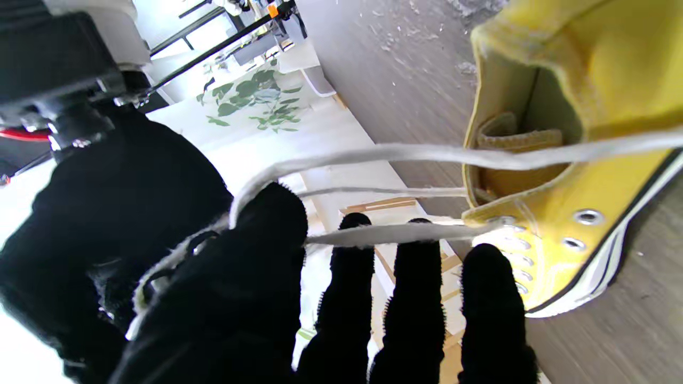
[request] Which is closer: point <540, 231>, point <342, 180>?
[reply] In the comparison between point <540, 231> and point <342, 180>, the closer to the camera is point <540, 231>.
[request] For this image, is the camera closer to point <506, 185> or not, when compared with point <268, 136>? Return a boolean.
[reply] true
[request] Compute the depth of point <193, 120> in camera coordinates. I need it in centimeters. No need to be exact.
[reply] Point <193, 120> lies at roughly 80 cm from the camera.
[request] Is point <285, 116> or is point <515, 28> the farther one from the camera?
[reply] Of point <285, 116> and point <515, 28>, the one with the larger depth is point <285, 116>.
[request] For the log: distance between point <342, 180> and point <285, 116>? I need it in centimeters. No need to be exact.
[reply] The straight-line distance between point <342, 180> and point <285, 116> is 27 cm.
